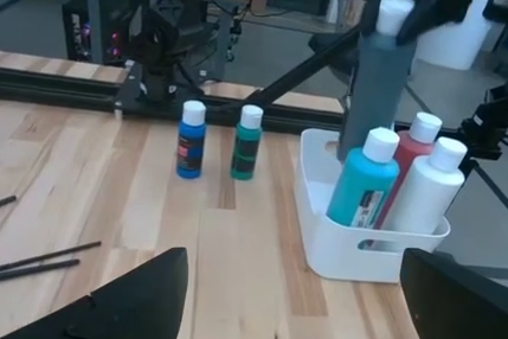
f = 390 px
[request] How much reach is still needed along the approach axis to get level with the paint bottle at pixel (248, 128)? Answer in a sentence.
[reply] Projected onto the approach axis, the distance from the fingertips to the paint bottle at pixel (248, 128) comes to 39.3 cm.
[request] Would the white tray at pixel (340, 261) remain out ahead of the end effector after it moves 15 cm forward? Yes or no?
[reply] Yes
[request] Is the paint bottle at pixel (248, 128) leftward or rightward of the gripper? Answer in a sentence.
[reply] From the hand's current position, the paint bottle at pixel (248, 128) is to the left.
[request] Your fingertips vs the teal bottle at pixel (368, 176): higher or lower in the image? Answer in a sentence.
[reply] In the image, the fingertips appear lower than the teal bottle at pixel (368, 176).
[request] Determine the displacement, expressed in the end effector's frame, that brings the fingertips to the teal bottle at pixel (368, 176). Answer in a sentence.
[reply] The fingertips will meet the teal bottle at pixel (368, 176) after a gripper-frame move of 7.9 cm to the right, 4.1 cm down and 23.1 cm forward.
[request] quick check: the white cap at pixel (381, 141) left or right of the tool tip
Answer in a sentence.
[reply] The white cap at pixel (381, 141) is positioned to the gripper's right.
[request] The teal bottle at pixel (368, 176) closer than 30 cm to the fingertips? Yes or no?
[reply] Yes
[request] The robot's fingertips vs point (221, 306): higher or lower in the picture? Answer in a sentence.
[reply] In the picture, the robot's fingertips appear higher than point (221, 306).
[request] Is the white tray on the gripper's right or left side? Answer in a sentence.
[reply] Compared with the jaws, the white tray is off to the right.
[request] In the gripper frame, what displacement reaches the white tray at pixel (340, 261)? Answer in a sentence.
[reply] The TCP reaches the white tray at pixel (340, 261) after a tool-frame translation of 6.4 cm to the right, 14.0 cm down and 25.5 cm forward.
